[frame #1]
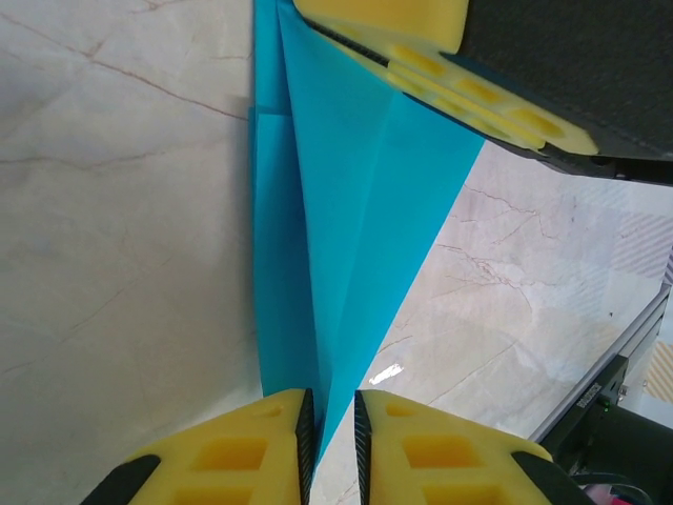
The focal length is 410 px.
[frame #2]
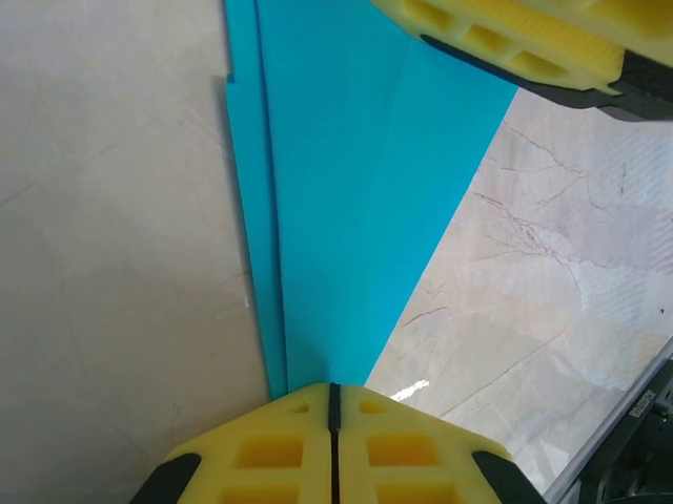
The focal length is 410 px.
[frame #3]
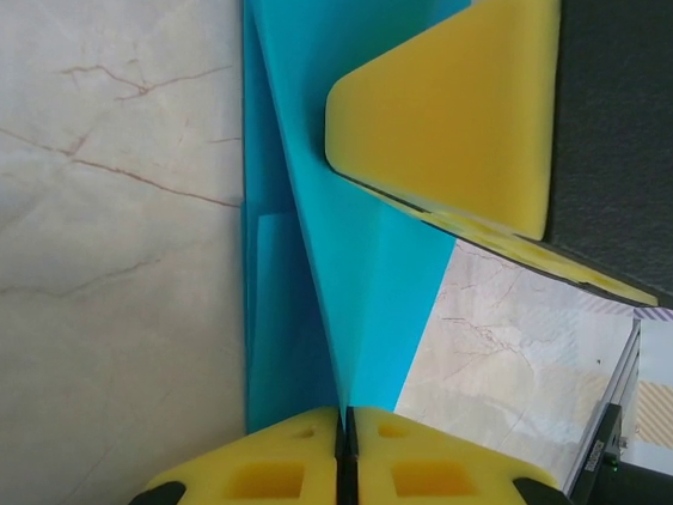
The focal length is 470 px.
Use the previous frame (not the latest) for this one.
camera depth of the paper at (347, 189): 3 in.
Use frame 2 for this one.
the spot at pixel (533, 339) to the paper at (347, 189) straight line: 5 in.
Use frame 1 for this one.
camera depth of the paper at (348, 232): 4 in.
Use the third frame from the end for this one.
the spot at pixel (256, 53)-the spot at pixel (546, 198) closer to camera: The spot at pixel (256, 53).
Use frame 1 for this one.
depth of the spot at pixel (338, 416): 5 in.
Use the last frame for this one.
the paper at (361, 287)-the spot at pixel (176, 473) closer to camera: The spot at pixel (176, 473).
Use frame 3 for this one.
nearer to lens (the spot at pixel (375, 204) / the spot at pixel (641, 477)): The spot at pixel (375, 204).
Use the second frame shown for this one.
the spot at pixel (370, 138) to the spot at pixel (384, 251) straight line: 1 in.
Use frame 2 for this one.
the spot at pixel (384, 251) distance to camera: 4 in.
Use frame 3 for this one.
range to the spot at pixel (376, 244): 4 in.
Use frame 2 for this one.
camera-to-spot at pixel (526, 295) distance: 6 in.
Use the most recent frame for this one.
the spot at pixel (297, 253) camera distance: 4 in.
